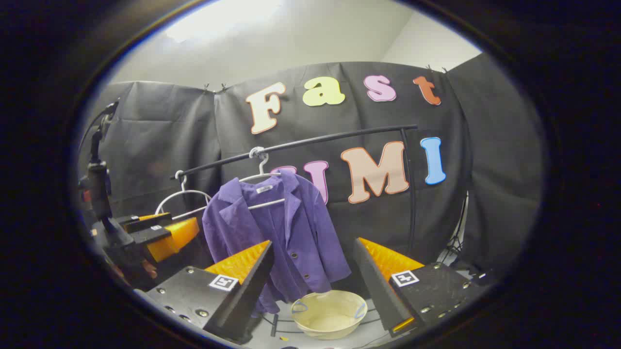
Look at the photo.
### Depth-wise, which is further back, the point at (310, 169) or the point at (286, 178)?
the point at (310, 169)

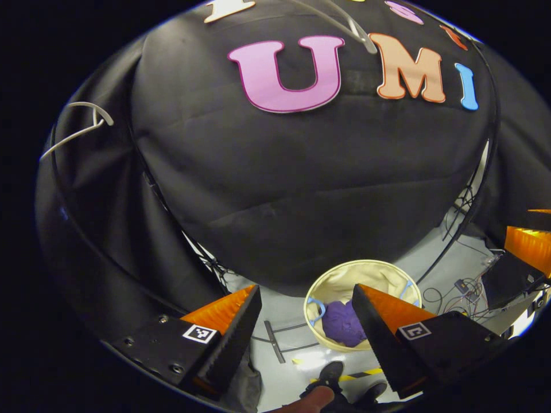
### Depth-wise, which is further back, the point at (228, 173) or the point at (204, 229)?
the point at (204, 229)

